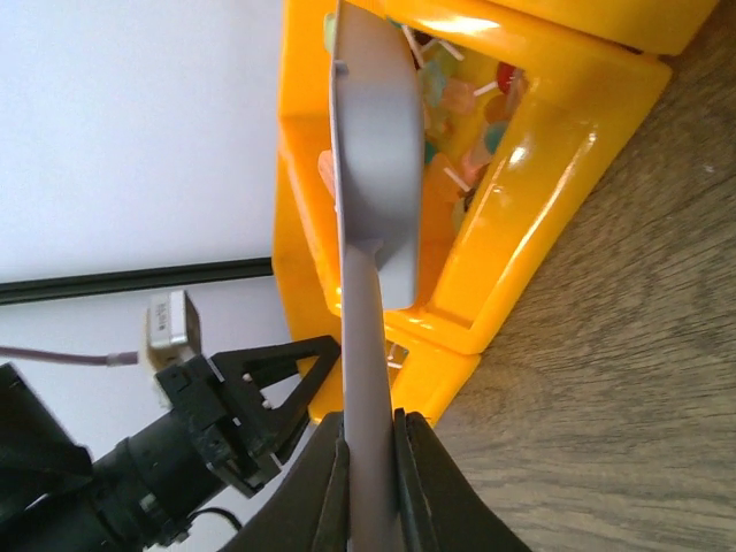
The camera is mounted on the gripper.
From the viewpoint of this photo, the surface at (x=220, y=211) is 68.0 centimetres away.
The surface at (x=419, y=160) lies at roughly 11.7 centimetres from the camera.
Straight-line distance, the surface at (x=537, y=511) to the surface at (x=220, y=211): 59.8 centimetres.
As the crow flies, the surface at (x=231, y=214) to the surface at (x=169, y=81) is 27.0 centimetres.
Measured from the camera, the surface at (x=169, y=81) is 44.2 centimetres away.
